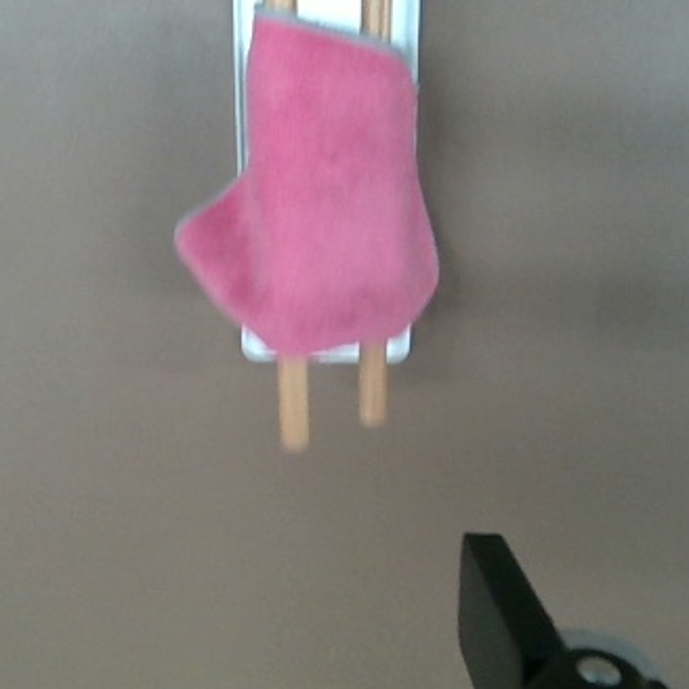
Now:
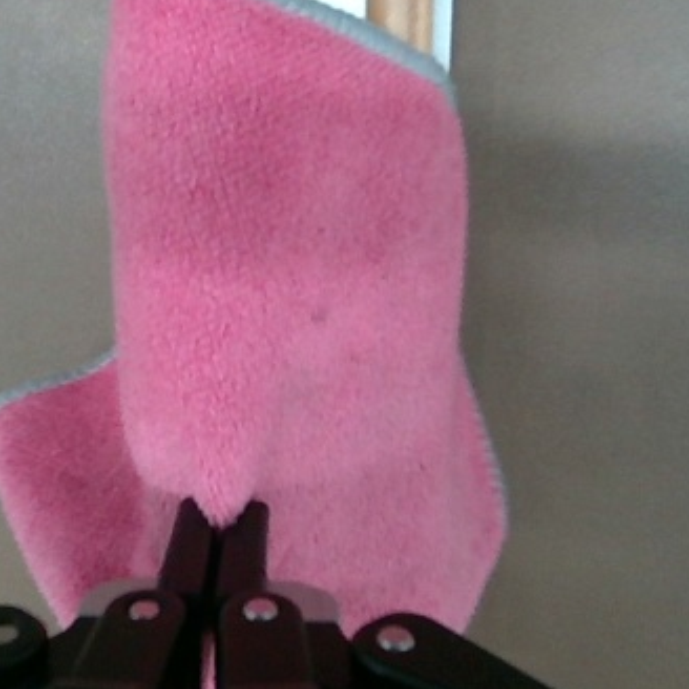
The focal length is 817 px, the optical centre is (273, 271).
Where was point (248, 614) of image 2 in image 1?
on the gripper
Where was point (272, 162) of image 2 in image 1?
[317, 79]
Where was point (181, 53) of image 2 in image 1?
[280, 34]
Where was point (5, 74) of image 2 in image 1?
[164, 37]
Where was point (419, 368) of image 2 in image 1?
[384, 175]
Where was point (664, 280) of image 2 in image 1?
[549, 154]
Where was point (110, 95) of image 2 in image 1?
[249, 51]
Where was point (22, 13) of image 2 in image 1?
[174, 1]
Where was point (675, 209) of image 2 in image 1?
[554, 111]
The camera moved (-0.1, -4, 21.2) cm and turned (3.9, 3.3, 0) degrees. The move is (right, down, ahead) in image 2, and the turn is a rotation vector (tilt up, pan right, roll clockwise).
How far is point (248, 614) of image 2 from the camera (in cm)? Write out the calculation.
Match in image 1: it moves with the camera, so can't triangulate
Depth by eye ≈ 11.9 cm
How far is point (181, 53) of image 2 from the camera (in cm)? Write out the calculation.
Match in image 1: (280, 34)
Lens distortion: small
With the camera's turn undone = (280, 34) rotated by (-3.9, -3.3, 0) degrees = (233, 93)
Disparity in x = 233 − 181 = 52 px
Pixels from centre = 233 − 273 = -40 px
Depth = (focal length × move right − pixels from centre × move ahead) ÷ disparity = (817 × (-0.1) − (-40) × 21.2) ÷ 52 = (-81.7 − (-848)) ÷ 52 = 766.3 ÷ 52 = 14.7 cm
